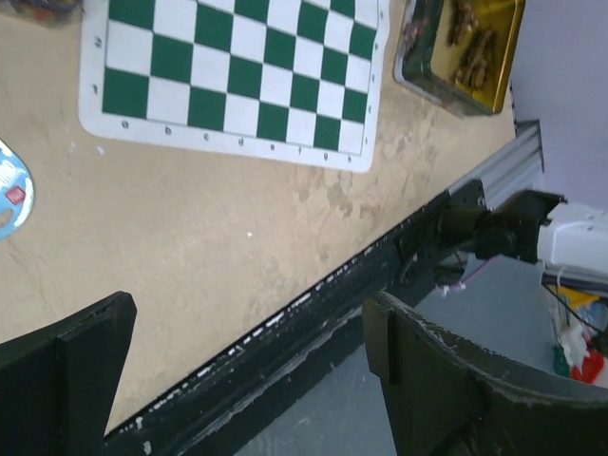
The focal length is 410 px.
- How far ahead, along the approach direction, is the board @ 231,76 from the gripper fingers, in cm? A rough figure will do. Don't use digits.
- Twenty-nine centimetres.
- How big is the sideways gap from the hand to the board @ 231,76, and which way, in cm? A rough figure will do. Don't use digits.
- Three centimetres left.
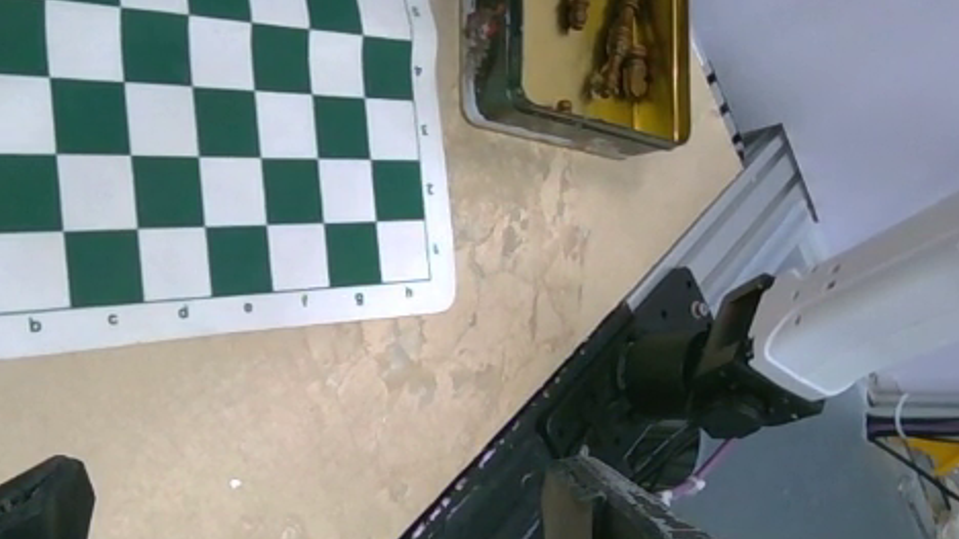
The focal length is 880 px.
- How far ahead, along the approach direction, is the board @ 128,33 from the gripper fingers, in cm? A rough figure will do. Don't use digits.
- Thirty-three centimetres.
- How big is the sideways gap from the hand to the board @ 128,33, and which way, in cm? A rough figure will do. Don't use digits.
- Twelve centimetres left.
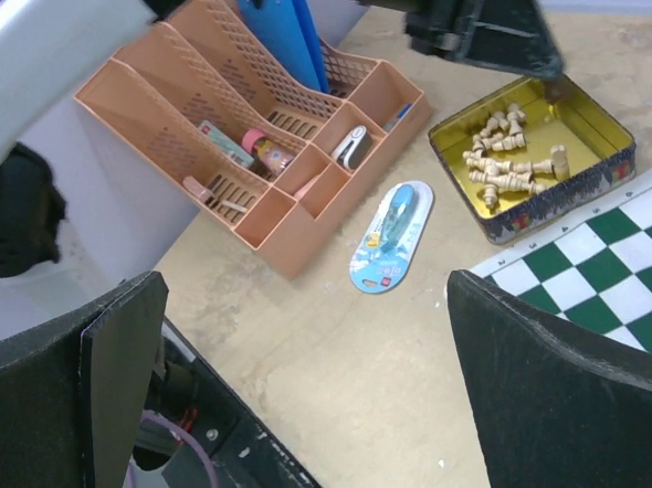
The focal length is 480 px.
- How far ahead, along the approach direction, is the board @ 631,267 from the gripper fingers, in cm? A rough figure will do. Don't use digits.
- Eighteen centimetres.
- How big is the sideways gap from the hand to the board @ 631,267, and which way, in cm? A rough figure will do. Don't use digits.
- Thirty-one centimetres right.
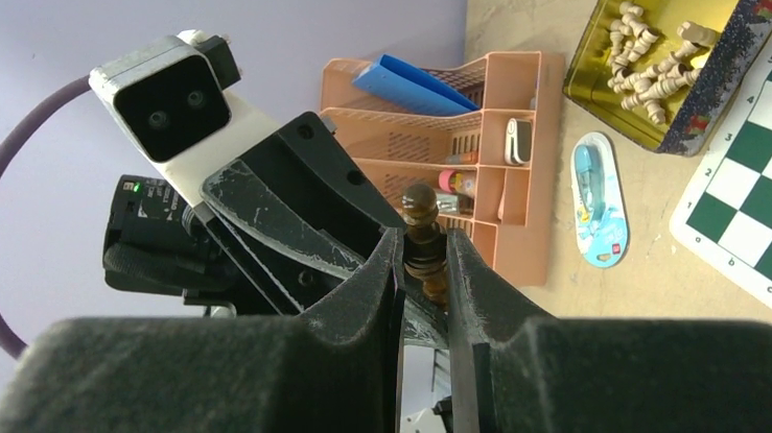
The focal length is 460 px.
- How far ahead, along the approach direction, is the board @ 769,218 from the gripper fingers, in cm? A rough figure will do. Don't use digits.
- Fourteen centimetres.
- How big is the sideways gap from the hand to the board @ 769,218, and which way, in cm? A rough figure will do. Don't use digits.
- Twenty-nine centimetres right.
